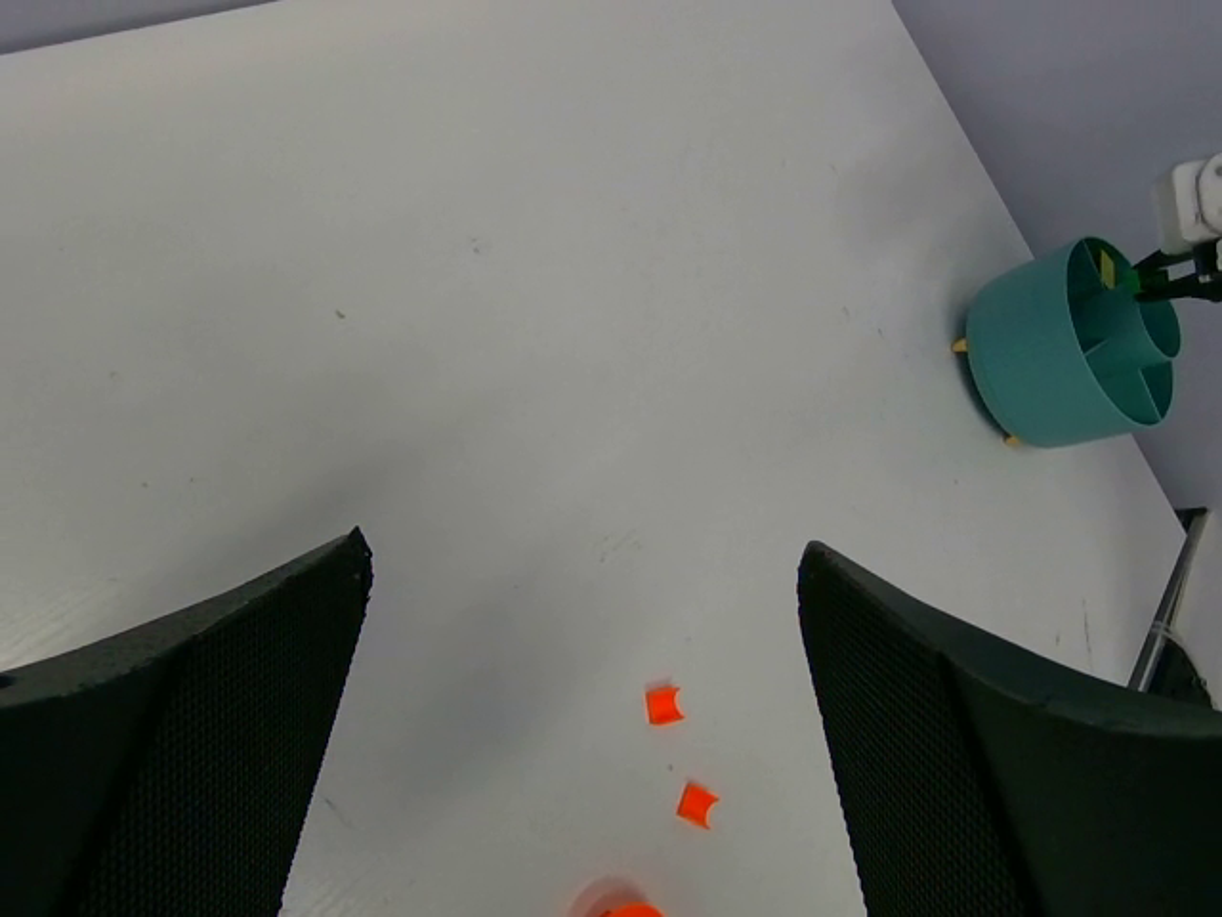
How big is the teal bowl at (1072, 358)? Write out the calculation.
Real size: about 15.3 cm
Edges: (979, 388), (1174, 310)
Apparent size = sqrt((1174 - 979)^2 + (388 - 310)^2) = 210 px
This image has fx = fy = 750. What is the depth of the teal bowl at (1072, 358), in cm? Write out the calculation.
Depth = focal length * real size / apparent size = 750 * 15.3 / 210 = 54.6 cm
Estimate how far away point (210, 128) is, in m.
0.32
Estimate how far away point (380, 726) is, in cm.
30.7
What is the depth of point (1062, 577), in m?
0.60
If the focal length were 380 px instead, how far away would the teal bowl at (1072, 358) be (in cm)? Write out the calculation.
Depth = focal length * real size / apparent size = 380 * 15.3 / 210 = 27.7 cm
